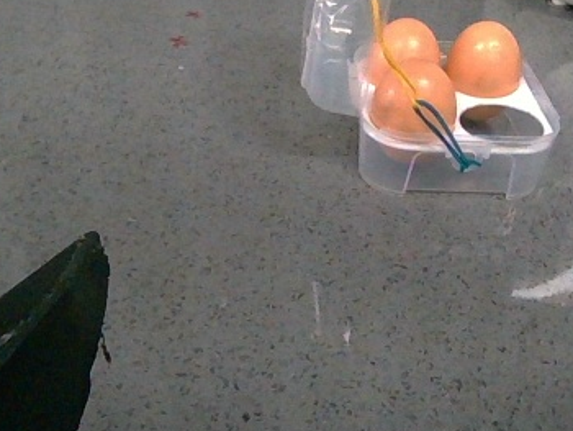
How far should the end effector advance along its axis to be level with the top egg seen at (408, 40)? (in cm) Round it. -> The top egg seen at (408, 40) is 24cm ahead.
Is the top egg seen at (408, 40) positioned to the left or right of the gripper in this frame? -> Going by the photo, right.
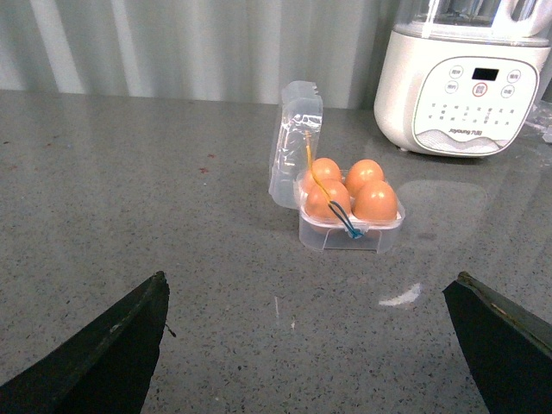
How far should the end effector advance along its axis to be level with the egg seen at (376, 202)? (in cm) Round it. -> The egg seen at (376, 202) is 20cm ahead.
Is the egg seen at (376, 202) positioned to the left or right of the gripper in this frame? -> Going by the photo, right.
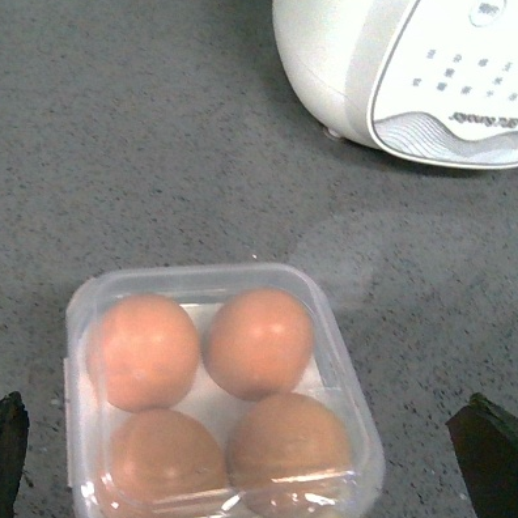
How far should the end effector advance along its axis to be level with the egg seen at (143, 357)? (in cm) Round it. -> The egg seen at (143, 357) is 6cm ahead.
Is the egg seen at (143, 357) positioned to the left or right of the gripper in this frame? -> Going by the photo, left.
